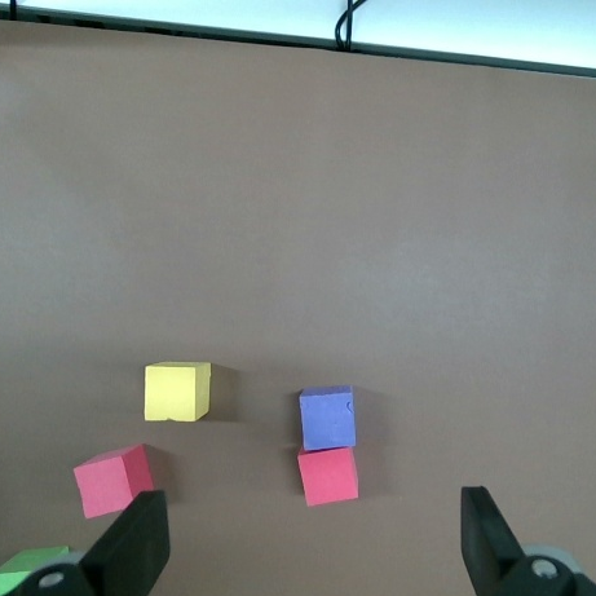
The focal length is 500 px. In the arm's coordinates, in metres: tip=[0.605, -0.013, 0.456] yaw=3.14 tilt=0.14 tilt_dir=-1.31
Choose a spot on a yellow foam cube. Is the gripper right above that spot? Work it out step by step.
Yellow foam cube: pixel (177, 387)
Where the gripper would land: (350, 366)
Error right in the image ≈ -0.194 m
Error up in the image ≈ -0.015 m
Image right, in the arm's axes = (cos(yaw), sin(yaw)) = (cos(3.14), sin(3.14)) = (-1.000, 0.002)
Image up, in the arm's axes = (-sin(yaw), cos(yaw)) = (-0.002, -1.000)
Move = error right × image right + error up × image up = -0.194 × (-1.000, 0.002) + (-0.015) × (-0.002, -1.000) = (0.194, 0.015) m
Goal = tip + move = (0.605, -0.013) + (0.194, 0.015) = (0.799, 0.002) m
Distance to move = √(0.194² + 0.015²) = 0.195 m
Lined up (within 0.02 m)? 0.195 ≥ 0.02, so no
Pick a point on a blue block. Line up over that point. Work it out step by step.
Blue block: pixel (329, 425)
Where the gripper would land: (350, 366)
Error right in the image ≈ -0.024 m
Error up in the image ≈ -0.061 m
Image right, in the arm's axes = (cos(yaw), sin(yaw)) = (cos(3.14), sin(3.14)) = (-1.000, 0.002)
Image up, in the arm's axes = (-sin(yaw), cos(yaw)) = (-0.002, -1.000)
Move = error right × image right + error up × image up = -0.024 × (-1.000, 0.002) + (-0.061) × (-0.002, -1.000) = (0.024, 0.061) m
Goal = tip + move = (0.605, -0.013) + (0.024, 0.061) = (0.629, 0.048) m
Distance to move = √(0.024² + 0.061²) = 0.066 m
Lined up before the move (within 0.02 m)? 0.066 ≥ 0.02, so no
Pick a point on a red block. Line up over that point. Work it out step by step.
Red block: pixel (329, 471)
Where the gripper would land: (350, 366)
Error right in the image ≈ -0.025 m
Error up in the image ≈ -0.112 m
Image right, in the arm's axes = (cos(yaw), sin(yaw)) = (cos(3.14), sin(3.14)) = (-1.000, 0.002)
Image up, in the arm's axes = (-sin(yaw), cos(yaw)) = (-0.002, -1.000)
Move = error right × image right + error up × image up = -0.025 × (-1.000, 0.002) + (-0.112) × (-0.002, -1.000) = (0.025, 0.112) m
Goal = tip + move = (0.605, -0.013) + (0.025, 0.112) = (0.630, 0.099) m
Distance to move = √(0.025² + 0.112²) = 0.115 m
Lined up before the move (within 0.02 m)? 0.115 ≥ 0.02, so no
